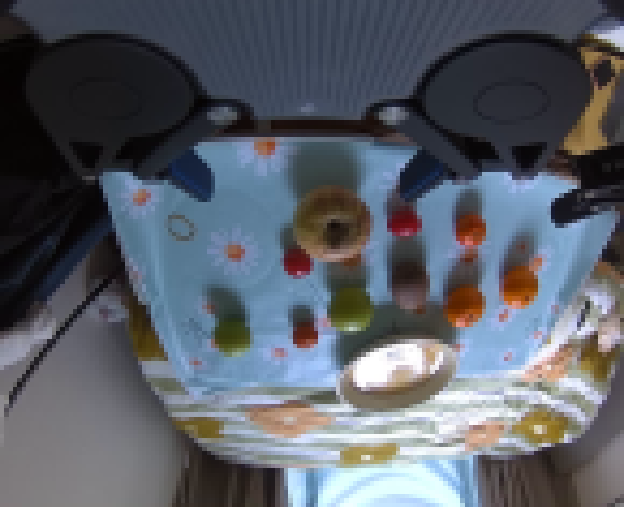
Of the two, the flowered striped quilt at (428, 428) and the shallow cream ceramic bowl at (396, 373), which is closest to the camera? shallow cream ceramic bowl
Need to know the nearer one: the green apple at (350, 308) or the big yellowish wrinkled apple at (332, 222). big yellowish wrinkled apple
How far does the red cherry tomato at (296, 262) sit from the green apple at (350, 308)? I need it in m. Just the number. 0.079
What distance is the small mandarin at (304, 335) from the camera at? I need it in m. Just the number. 0.373
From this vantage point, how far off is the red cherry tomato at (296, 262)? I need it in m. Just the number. 0.313
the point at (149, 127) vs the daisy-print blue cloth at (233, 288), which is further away daisy-print blue cloth at (233, 288)
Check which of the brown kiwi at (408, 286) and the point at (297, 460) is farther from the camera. point at (297, 460)
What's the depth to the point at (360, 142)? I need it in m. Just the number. 0.258
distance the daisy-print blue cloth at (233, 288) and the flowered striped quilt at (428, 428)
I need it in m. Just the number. 1.004
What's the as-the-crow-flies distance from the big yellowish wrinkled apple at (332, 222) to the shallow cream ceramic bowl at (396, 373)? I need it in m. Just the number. 0.311
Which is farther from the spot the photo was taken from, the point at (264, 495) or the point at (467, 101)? point at (264, 495)
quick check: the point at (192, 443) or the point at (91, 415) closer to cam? point at (91, 415)
